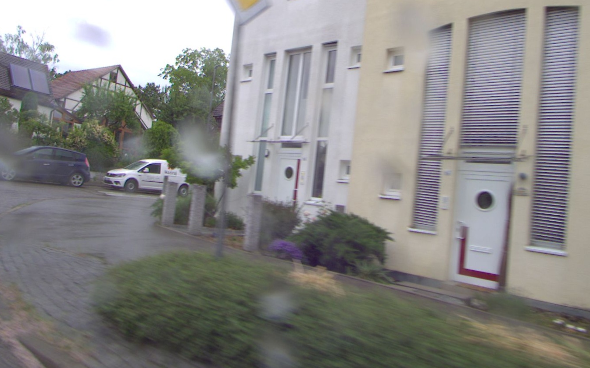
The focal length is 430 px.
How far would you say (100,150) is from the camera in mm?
23287

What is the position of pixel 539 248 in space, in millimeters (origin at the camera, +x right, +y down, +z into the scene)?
(4107, 1033, 7428)

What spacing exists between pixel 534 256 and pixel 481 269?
3.16 feet

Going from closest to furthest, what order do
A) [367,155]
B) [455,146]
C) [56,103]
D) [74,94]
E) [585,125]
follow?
[585,125]
[455,146]
[367,155]
[56,103]
[74,94]

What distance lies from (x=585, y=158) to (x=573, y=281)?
74.3 inches

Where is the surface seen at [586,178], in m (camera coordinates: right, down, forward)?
(4.62, -0.08, 6.98)

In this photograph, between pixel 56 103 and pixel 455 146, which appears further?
pixel 56 103

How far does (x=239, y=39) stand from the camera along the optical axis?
3.59 m

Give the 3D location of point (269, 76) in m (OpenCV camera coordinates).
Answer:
(-0.76, -3.10, 12.76)

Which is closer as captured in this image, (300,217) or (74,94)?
(300,217)

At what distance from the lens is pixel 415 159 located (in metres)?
8.81

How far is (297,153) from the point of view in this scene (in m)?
11.7

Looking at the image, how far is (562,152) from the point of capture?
24.0 ft

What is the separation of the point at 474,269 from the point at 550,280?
1234mm

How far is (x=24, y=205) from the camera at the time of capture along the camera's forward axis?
10276mm

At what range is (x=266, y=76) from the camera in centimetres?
1276

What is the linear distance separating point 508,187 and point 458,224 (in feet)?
3.67

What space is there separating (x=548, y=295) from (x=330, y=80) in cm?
766

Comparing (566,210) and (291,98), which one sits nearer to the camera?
(566,210)

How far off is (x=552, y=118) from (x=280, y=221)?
17.2ft

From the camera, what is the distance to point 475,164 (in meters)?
8.27

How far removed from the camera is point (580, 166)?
7.06 m

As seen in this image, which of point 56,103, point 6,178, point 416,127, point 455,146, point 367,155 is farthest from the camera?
point 56,103
